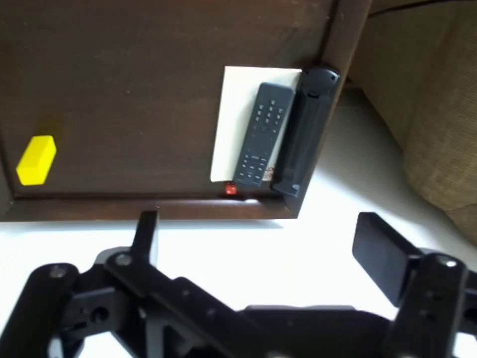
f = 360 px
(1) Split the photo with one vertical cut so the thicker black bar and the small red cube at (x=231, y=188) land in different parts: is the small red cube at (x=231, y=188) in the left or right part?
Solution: Left
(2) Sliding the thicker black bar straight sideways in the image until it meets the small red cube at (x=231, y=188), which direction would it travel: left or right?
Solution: Left
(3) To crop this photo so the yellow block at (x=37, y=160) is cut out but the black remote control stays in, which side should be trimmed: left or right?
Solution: Left
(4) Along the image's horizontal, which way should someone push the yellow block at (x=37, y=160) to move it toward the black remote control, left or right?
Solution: Right
